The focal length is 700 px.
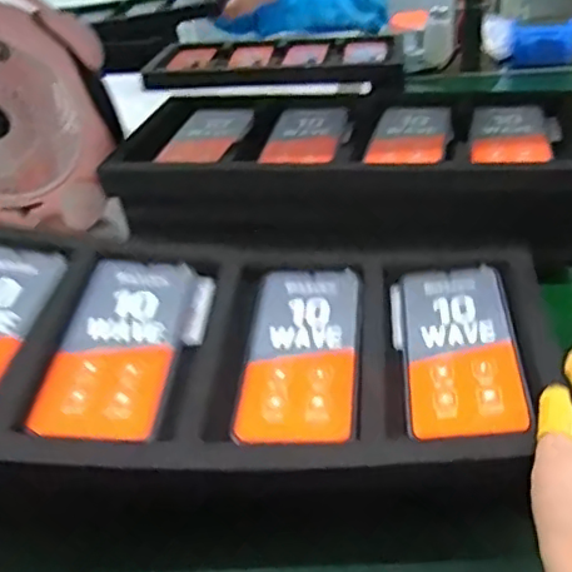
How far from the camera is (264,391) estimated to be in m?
0.471

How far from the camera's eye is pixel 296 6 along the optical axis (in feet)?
5.198

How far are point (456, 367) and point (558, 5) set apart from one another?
1921 millimetres

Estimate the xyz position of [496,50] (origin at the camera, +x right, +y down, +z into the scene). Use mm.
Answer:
(409, -455, 1325)

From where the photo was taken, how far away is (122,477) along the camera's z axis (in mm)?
527

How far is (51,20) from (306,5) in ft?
2.917

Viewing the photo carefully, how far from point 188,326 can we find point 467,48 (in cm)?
98.9

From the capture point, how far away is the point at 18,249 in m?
0.577

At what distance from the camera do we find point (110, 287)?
553 millimetres

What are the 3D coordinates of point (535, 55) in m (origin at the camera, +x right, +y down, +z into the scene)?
(0.471, -0.434, 1.281)

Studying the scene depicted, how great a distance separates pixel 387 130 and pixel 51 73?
389mm

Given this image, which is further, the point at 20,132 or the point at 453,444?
the point at 20,132

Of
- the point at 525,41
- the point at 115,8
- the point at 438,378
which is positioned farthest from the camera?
the point at 115,8

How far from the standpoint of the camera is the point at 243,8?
157.8 cm

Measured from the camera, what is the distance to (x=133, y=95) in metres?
1.363

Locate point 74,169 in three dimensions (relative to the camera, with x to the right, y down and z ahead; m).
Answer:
(-0.246, -0.136, 0.870)

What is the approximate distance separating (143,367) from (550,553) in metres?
0.291

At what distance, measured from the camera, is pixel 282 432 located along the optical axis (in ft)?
1.469

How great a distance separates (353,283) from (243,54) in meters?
0.976

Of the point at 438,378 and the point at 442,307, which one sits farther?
the point at 442,307

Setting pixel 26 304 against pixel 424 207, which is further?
pixel 424 207

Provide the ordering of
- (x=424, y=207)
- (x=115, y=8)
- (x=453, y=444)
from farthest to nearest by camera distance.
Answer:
(x=115, y=8) > (x=424, y=207) > (x=453, y=444)

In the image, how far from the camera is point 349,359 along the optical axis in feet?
1.599
